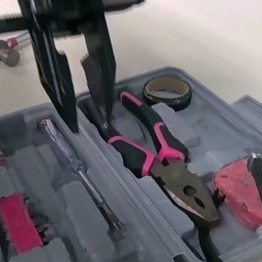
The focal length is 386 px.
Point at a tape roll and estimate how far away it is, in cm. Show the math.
Position in the image: (163, 89)
Edge pixels: (144, 85), (190, 97)
Size in pixels = √((190 - 144)² + (97 - 85)²) = 48 px
Actual size ≈ 4.2 cm
Depth = focal length · actual size / size in pixels = 386 · 4.2 / 48 = 33.8 cm
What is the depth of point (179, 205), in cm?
25.2
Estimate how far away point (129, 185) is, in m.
0.263
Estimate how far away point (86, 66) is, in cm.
26.1
